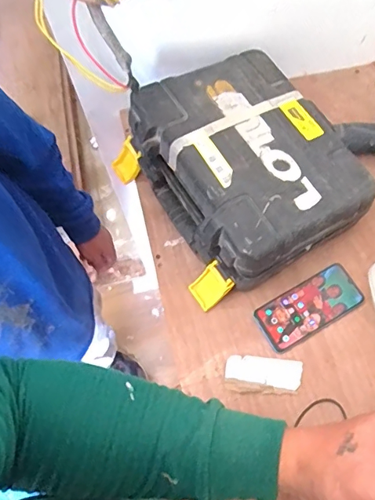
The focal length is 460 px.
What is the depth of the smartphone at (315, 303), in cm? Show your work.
Edge pixels: (264, 335), (354, 281)
Real span across the line of sight ≈ 15.8 cm
Span in pixels = √((354 − 264)² + (335 − 281)²) = 105 px
Depth = focal length × real span ÷ span in pixels = 460 × 15.8 ÷ 105 = 69.2 cm
